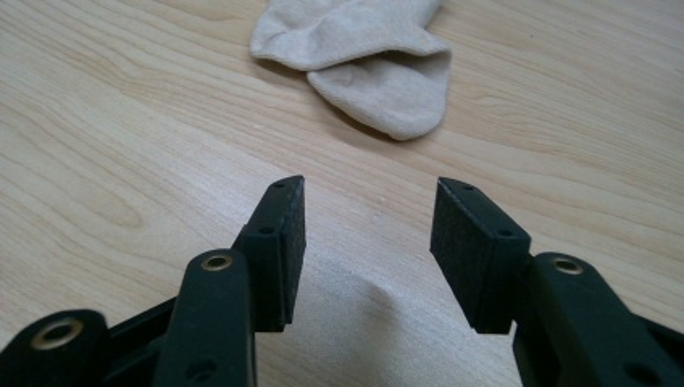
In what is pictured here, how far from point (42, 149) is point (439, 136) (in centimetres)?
16.9

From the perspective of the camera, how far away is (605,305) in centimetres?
5.6

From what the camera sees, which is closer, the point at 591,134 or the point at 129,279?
the point at 129,279

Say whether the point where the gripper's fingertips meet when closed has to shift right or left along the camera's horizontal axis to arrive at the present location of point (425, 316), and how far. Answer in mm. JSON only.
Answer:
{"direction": "right", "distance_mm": 20}

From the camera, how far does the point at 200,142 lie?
147 mm

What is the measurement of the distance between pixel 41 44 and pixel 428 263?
20.2 cm

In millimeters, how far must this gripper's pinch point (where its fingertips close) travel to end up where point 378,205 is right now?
33

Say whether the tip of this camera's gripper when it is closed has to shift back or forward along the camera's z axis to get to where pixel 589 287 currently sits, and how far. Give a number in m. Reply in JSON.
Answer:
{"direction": "back", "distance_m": 0.052}

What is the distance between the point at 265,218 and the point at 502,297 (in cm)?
5.4

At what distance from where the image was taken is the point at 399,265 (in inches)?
5.18

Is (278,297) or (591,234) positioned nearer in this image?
(278,297)

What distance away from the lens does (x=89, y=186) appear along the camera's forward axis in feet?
0.418

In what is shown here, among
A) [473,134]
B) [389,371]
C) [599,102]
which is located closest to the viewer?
[389,371]

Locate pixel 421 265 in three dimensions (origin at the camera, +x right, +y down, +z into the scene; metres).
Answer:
(0.031, 0.027, 0.133)

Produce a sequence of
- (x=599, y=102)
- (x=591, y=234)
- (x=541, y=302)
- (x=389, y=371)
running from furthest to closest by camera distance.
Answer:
(x=599, y=102)
(x=591, y=234)
(x=389, y=371)
(x=541, y=302)

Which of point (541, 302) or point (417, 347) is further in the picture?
point (417, 347)

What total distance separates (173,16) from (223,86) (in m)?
0.064

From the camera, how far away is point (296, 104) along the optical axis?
0.170 m

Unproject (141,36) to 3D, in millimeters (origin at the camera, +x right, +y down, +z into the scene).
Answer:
(-103, -81, 179)

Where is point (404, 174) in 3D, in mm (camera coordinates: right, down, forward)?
(28, -8, 157)

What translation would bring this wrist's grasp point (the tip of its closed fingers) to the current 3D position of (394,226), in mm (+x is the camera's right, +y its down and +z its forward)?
(12, 7, 28)

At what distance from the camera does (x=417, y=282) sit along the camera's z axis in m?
0.129

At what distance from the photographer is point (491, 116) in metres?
0.192

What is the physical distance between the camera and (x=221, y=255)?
2.71 inches

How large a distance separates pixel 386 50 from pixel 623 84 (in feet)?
0.572

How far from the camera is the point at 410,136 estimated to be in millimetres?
167

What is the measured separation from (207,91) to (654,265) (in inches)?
8.57
